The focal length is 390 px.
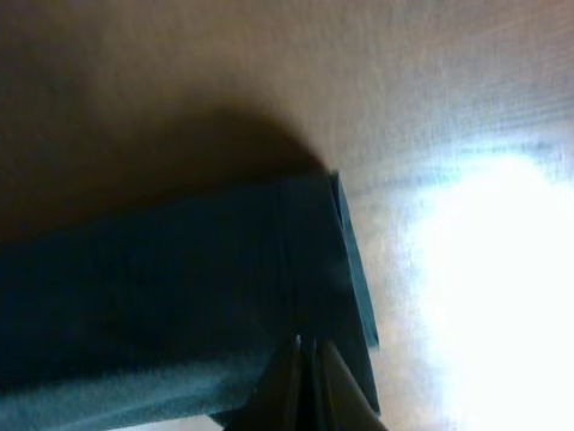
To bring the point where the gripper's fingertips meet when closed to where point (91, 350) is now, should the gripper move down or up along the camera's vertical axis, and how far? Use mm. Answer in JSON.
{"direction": "down", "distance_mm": 38}

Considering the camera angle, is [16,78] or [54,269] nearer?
[16,78]

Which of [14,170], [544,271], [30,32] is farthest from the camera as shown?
[544,271]

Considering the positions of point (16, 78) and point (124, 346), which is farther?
point (124, 346)

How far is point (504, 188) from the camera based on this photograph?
0.679ft

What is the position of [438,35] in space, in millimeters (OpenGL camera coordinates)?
(70, 83, -175)

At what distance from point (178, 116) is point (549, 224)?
0.699 ft

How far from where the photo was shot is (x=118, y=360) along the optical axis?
0.210 metres

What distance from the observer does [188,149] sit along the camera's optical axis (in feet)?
0.647

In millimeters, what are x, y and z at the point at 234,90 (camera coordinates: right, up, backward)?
(-25, 60, -186)

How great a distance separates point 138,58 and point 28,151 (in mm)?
74

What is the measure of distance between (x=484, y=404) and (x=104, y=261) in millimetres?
277

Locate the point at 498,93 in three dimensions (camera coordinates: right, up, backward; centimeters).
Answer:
(10.5, 6.0, -18.6)

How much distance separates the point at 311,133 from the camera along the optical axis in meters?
0.194

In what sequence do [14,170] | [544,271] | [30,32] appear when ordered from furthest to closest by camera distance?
[544,271] > [14,170] > [30,32]

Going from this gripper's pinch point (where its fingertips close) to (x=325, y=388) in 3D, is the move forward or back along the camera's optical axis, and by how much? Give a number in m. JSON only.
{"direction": "back", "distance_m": 0.029}

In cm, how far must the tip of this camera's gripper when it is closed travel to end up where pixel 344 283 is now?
10.2

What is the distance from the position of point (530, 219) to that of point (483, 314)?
0.225 feet

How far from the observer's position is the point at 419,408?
10.97 inches

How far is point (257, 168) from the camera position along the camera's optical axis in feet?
0.661

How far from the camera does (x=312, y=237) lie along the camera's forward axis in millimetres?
198

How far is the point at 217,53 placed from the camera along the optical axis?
18.0cm

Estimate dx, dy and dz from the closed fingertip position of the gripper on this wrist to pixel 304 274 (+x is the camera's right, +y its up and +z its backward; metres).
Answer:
(0.005, 0.004, -0.103)

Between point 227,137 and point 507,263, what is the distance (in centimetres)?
18.0

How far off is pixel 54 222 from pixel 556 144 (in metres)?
0.271

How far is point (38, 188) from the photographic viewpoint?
8.07 inches

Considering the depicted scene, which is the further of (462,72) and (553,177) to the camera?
(553,177)
